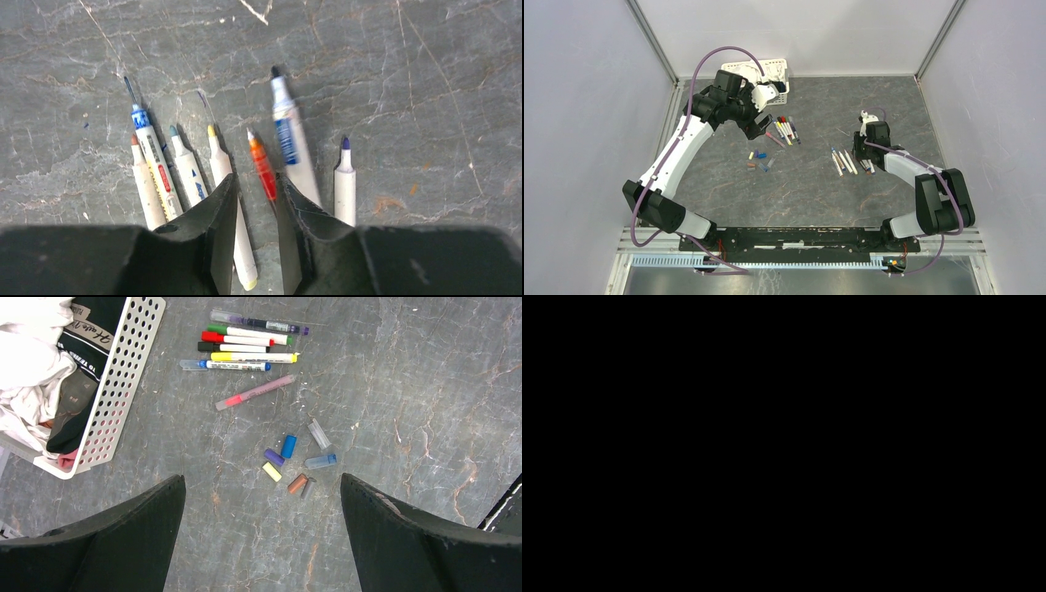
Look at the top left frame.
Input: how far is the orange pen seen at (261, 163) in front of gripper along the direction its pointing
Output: ~0.8 inches
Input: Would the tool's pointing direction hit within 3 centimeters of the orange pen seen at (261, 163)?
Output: yep
